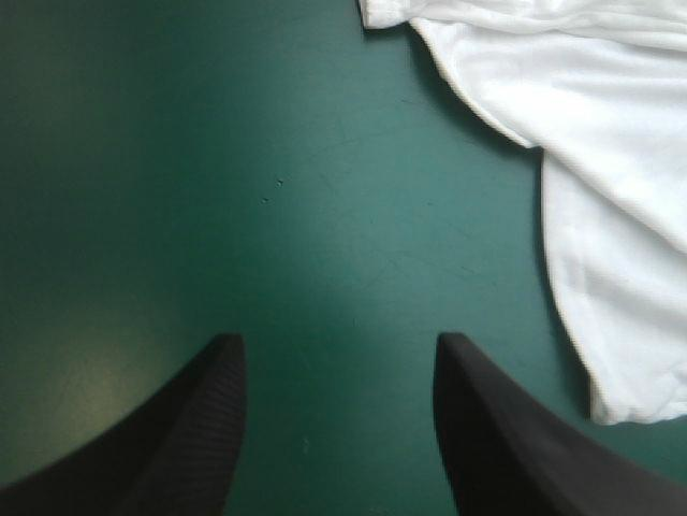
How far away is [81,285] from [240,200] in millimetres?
100

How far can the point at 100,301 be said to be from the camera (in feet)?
0.975

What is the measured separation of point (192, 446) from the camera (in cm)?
8.2

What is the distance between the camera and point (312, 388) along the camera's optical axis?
0.295 metres

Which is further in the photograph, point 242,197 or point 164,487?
point 242,197

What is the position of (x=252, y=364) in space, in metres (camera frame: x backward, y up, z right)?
(-0.295, -0.074, -0.048)

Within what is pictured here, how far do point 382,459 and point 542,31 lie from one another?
0.866 feet

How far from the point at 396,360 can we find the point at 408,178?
4.11 inches

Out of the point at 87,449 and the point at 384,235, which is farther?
the point at 384,235

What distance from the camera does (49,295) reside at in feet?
0.974

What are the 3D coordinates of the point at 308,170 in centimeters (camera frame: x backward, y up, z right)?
(-31.0, 3.6, -1.8)

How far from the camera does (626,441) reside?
0.296 metres

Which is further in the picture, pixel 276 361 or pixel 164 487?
pixel 276 361

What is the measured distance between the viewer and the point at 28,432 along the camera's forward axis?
0.942 feet

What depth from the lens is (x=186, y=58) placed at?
317 mm

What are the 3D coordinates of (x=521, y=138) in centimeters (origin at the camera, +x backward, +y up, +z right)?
(-31.4, 5.5, 10.7)

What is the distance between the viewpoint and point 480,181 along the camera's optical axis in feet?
1.025

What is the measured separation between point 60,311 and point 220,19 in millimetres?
192

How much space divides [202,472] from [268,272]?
0.216 metres

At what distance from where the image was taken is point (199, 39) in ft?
1.046

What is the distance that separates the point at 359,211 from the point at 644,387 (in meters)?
0.187
